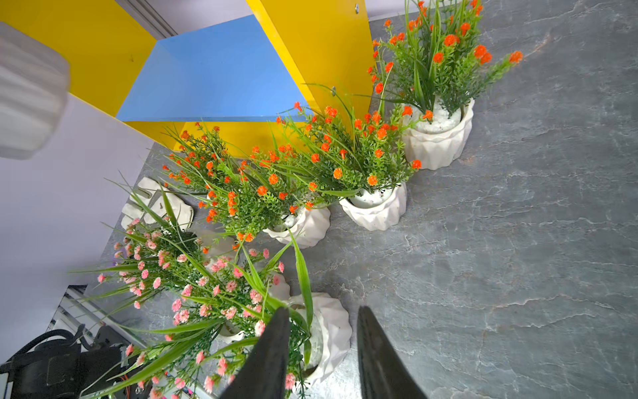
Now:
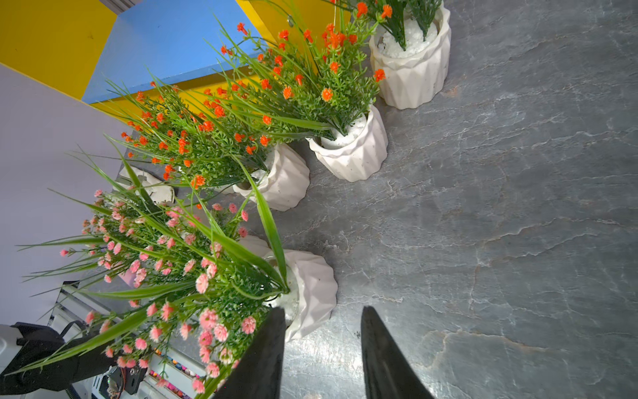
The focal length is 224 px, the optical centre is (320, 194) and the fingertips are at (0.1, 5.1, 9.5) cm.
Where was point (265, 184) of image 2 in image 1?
[294, 230]
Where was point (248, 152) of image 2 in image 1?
[291, 211]
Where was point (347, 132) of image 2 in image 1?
[374, 191]
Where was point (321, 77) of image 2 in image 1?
[364, 157]
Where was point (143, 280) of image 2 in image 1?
[186, 321]
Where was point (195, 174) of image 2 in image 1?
[242, 227]
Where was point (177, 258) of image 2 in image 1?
[220, 304]
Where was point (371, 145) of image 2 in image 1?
[396, 207]
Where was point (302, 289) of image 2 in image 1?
[326, 339]
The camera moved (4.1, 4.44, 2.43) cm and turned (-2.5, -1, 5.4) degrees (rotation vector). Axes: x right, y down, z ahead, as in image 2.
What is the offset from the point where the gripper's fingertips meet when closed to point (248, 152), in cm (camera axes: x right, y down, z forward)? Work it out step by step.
Same point in image 1: (291, 211)
Lens distortion: small, but non-square pixels can throw off triangulation
Depth by eye ≈ 20.5 cm
Right of the camera ≈ -6.6 cm
Down from the camera ≈ -3.6 cm
Offset = (right, down, depth) - fingertips = (-6.6, -3.6, 20.5) - (0.1, 5.1, 9.5) = (-6.7, -8.7, 11.0) cm
Between the fingers? no
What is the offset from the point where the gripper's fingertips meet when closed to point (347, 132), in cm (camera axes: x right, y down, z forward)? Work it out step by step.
Same point in image 1: (374, 191)
Lens distortion: small, but non-square pixels can throw off triangulation
Depth by eye ≈ 26.1 cm
Right of the camera ≈ 3.2 cm
Down from the camera ≈ -6.8 cm
Offset = (right, down, depth) - fingertips = (3.2, -6.8, 26.1) - (0.1, 5.1, 9.5) = (3.1, -11.9, 16.6) cm
Between the fingers? no
